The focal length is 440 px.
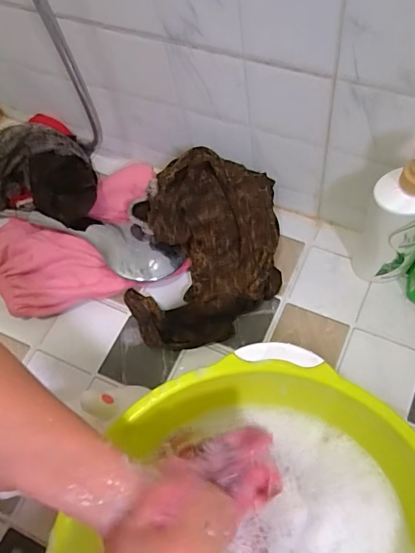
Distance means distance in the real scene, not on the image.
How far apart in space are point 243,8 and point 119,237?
35.7 cm

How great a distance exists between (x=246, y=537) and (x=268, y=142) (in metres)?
0.478

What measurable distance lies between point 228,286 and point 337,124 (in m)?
0.235

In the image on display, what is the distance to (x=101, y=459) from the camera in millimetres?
331

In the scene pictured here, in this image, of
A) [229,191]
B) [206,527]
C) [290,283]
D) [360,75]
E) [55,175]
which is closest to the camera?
[206,527]

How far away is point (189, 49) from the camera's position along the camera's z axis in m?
0.518

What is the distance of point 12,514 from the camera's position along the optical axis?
1.832 ft

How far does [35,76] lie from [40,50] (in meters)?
0.068

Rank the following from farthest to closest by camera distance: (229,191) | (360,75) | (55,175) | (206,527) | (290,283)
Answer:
1. (55,175)
2. (290,283)
3. (229,191)
4. (360,75)
5. (206,527)

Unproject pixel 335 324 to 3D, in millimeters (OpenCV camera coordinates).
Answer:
(179, 67, 604)

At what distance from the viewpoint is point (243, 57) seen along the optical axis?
490 mm

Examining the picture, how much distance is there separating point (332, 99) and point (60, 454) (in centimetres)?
43.0

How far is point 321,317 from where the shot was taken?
0.612m

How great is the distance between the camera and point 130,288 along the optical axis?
652 mm

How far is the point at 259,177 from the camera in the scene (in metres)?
0.624

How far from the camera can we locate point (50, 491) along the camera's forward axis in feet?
1.068

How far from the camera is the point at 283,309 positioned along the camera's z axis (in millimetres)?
623

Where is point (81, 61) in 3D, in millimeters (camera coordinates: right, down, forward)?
(-171, -294, 639)

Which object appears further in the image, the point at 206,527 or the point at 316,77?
the point at 316,77

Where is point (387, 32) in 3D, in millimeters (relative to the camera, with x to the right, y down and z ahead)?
(162, -217, 396)

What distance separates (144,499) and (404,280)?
46.2 cm

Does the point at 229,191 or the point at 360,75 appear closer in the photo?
the point at 360,75
